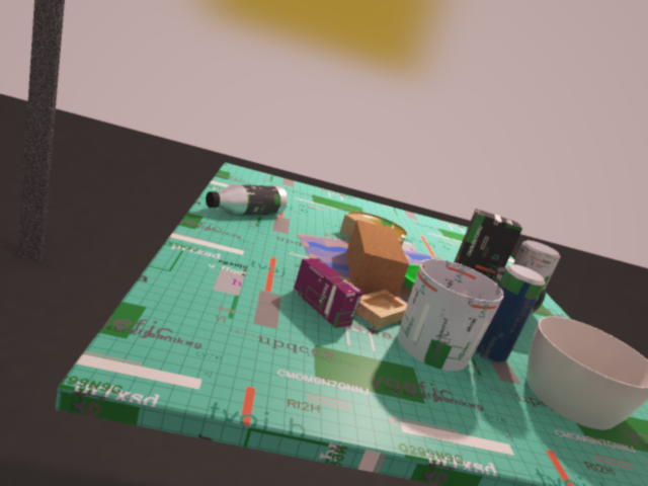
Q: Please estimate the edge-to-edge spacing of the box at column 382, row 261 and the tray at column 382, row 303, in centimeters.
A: 0.6
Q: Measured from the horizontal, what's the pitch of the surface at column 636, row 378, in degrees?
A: 81
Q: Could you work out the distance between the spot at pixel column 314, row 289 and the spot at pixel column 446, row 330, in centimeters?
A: 18.7
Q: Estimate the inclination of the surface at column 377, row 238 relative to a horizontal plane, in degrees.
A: 0
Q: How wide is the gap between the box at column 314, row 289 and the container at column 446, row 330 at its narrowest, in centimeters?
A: 6.4
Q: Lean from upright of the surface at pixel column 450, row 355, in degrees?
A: 3
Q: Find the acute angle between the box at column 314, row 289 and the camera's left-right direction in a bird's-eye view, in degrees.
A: 51
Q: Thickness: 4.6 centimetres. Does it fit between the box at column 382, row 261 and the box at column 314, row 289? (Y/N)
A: Y
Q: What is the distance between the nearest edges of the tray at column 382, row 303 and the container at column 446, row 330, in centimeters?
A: 1.4
